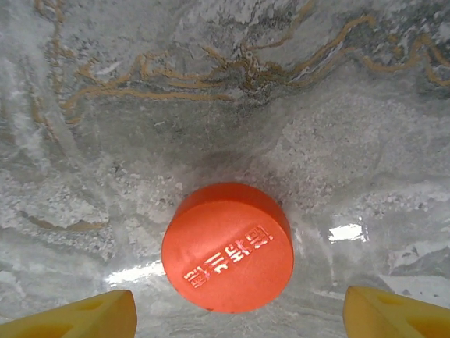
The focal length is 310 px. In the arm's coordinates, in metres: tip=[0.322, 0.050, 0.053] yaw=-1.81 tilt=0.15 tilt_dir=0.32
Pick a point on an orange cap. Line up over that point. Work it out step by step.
Orange cap: pixel (226, 247)
Spot straight below the gripper: (244, 263)
Error right in the image ≈ -0.007 m
Error up in the image ≈ 0.008 m
Image right, in the arm's axes = (cos(yaw), sin(yaw)) = (cos(-1.81), sin(-1.81)) = (-0.237, -0.972)
Image up, in the arm's axes = (-sin(yaw), cos(yaw)) = (0.972, -0.237)
Move = error right * image right + error up * image up = -0.007 * (-0.237, -0.972) + 0.008 * (0.972, -0.237) = (0.009, 0.005) m
Target = tip + move = (0.322, 0.050) + (0.009, 0.005) = (0.331, 0.055) m
Distance to move = sqrt(0.009^2 + 0.005^2) = 0.010 m
Lined up before the move (within 0.02 m)? 0.010 < 0.02, so yes
